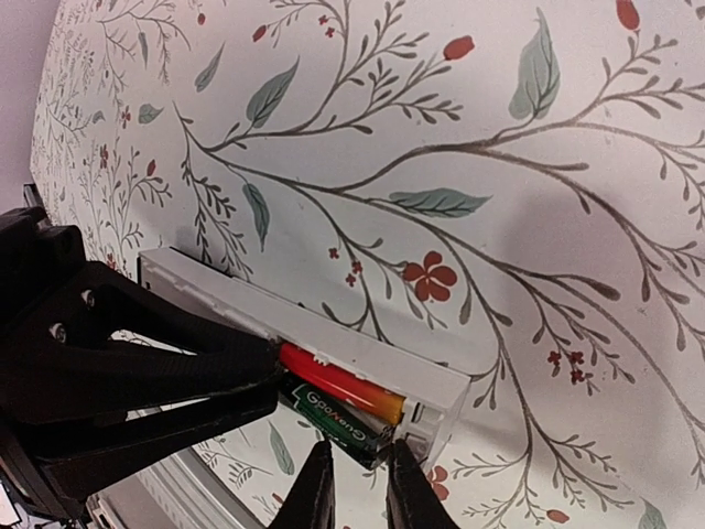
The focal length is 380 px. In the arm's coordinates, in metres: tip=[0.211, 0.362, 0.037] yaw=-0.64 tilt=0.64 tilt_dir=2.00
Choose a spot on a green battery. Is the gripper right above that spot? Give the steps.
Green battery: at (358, 440)
Spot straight below the gripper: (377, 436)
Error right in the image ≈ -0.004 m
Error up in the image ≈ 0.000 m
Image right, in the arm's axes = (cos(yaw), sin(yaw)) = (cos(-0.64), sin(-0.64)) = (0.802, -0.597)
Image up, in the arm's axes = (-sin(yaw), cos(yaw)) = (0.597, 0.802)
Move = error right · image right + error up · image up = -0.004 · (0.802, -0.597) + 0.000 · (0.597, 0.802) = (-0.003, 0.002) m
Target = tip + move = (0.211, 0.362) + (-0.003, 0.002) = (0.208, 0.364) m
Distance to move = √((-0.003)² + 0.002²) = 0.004 m
Lined up (within 0.02 m)? 0.004 < 0.02, so yes
